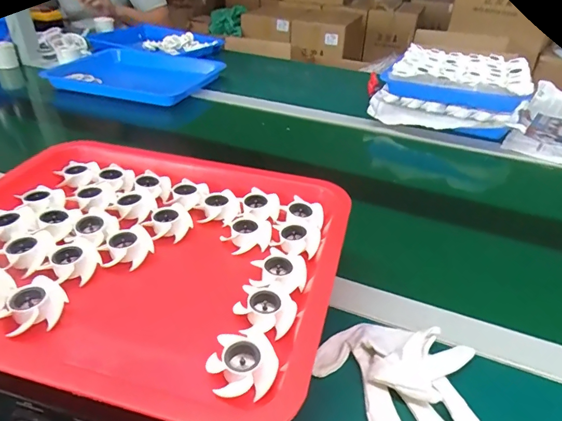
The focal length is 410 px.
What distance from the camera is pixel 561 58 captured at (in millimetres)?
2120

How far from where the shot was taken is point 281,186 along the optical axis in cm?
41.8

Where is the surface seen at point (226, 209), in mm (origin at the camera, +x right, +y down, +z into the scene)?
(-52, -1, 394)

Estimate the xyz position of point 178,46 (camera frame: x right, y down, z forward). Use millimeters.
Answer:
(-294, -471, 1184)

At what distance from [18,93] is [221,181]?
2.779 ft

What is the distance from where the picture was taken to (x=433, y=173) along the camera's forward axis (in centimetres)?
84.4

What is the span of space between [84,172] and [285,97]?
2.358ft

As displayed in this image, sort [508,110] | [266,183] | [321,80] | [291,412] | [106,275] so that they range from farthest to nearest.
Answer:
[321,80] > [508,110] > [266,183] > [106,275] > [291,412]

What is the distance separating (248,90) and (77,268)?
799mm

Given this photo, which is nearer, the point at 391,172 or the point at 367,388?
the point at 367,388

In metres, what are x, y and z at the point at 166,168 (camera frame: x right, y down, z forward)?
(-0.121, -0.045, 0.436)

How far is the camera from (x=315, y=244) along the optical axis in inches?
14.23

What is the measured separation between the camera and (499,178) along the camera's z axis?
750 mm

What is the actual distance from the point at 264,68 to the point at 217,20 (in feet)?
5.85

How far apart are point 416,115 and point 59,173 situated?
60.0cm

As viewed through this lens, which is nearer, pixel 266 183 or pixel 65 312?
pixel 65 312

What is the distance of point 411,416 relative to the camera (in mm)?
311

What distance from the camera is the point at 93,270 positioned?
335mm

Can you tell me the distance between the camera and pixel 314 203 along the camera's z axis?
1.309ft

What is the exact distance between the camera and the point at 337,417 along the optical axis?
313 millimetres

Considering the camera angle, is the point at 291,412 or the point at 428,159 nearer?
the point at 291,412

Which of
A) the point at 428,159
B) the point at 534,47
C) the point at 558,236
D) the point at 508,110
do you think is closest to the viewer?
the point at 558,236

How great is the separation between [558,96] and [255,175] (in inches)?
34.11
